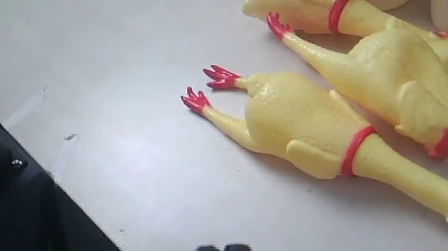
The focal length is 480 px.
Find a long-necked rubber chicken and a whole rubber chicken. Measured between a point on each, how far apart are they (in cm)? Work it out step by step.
Long-necked rubber chicken: pixel (303, 124), depth ≈ 41.7 cm
Whole rubber chicken: pixel (392, 74), depth ≈ 40.4 cm
Offset across the image ≈ 8.3 cm
Depth offset = 41.7 - 40.4 = 1.3 cm
Distance = √(offset across the image² + depth offset²) = √(8.3² + 1.3²) = 8.4 cm
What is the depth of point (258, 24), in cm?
59.5
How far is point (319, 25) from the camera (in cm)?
51.9
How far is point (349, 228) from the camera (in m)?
0.421
